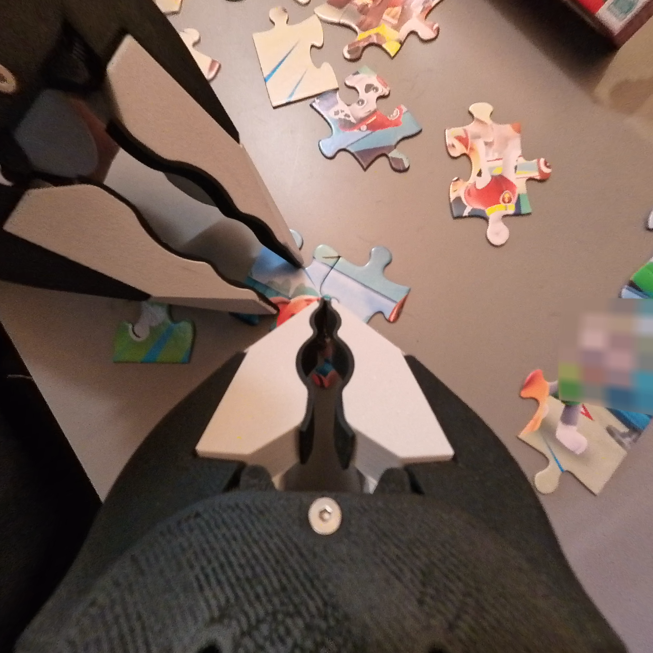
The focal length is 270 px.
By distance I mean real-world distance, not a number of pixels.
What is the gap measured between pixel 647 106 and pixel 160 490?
29.4 centimetres

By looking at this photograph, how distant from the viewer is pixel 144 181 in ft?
0.574

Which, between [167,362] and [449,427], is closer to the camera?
[449,427]

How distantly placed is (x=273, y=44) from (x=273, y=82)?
0.094 feet

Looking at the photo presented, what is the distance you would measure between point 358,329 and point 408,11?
222mm

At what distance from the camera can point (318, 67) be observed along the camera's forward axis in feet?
0.585

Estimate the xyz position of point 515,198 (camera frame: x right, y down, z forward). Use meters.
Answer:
(0.109, -0.074, 0.158)

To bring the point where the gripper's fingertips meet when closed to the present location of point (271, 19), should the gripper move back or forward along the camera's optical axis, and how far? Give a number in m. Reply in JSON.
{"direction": "forward", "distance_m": 0.031}

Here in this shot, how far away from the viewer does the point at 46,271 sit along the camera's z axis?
8.5cm

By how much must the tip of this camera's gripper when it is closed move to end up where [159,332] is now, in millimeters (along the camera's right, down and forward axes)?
(-98, 18, 9)

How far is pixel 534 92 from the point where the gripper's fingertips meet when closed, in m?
0.180

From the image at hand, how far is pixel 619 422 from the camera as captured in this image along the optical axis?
0.457 ft

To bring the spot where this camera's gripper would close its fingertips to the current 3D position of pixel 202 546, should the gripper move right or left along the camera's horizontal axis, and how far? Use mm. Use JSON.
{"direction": "left", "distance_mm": 21}

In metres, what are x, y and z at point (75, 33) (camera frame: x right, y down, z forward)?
(-0.071, -0.082, 0.077)

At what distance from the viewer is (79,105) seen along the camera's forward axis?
9.6 centimetres

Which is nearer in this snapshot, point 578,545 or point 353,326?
point 353,326

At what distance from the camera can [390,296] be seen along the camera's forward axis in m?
0.155

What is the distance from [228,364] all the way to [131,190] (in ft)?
0.524

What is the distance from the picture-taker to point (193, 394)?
79mm

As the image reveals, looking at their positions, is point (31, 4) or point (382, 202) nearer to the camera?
point (31, 4)

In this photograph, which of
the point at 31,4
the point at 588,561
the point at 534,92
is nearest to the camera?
the point at 31,4

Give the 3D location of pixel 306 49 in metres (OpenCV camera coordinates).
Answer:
(-0.013, -0.181, 0.179)

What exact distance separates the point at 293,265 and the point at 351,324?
0.068 meters

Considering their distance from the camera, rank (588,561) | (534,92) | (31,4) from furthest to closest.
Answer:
(534,92)
(588,561)
(31,4)

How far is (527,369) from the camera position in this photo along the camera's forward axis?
0.146 m

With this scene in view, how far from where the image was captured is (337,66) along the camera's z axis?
0.584ft

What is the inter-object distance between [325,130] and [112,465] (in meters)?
0.235
